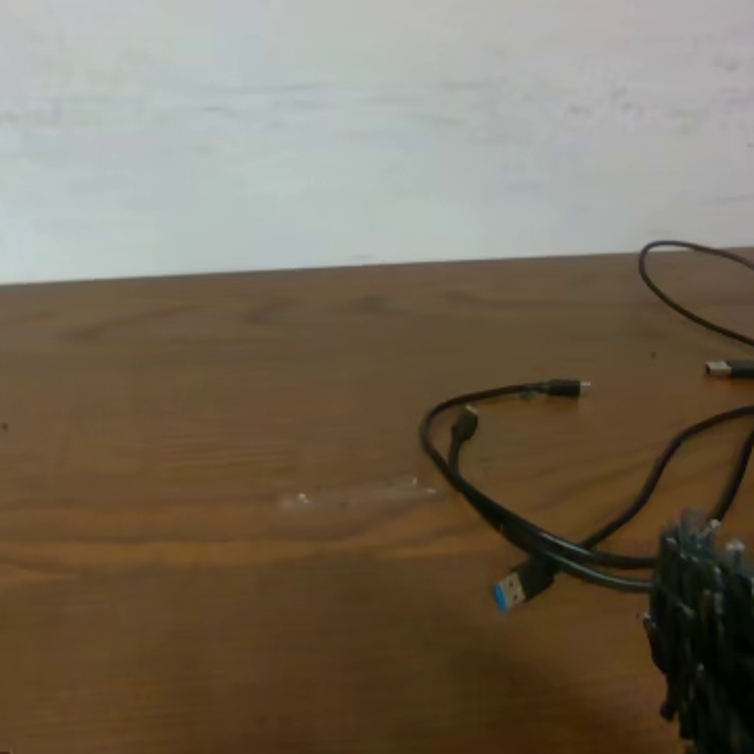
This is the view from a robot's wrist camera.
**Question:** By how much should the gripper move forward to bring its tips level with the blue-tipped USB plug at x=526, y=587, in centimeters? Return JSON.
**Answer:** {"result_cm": 16.2}

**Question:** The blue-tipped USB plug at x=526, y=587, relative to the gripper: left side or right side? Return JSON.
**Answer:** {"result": "right"}

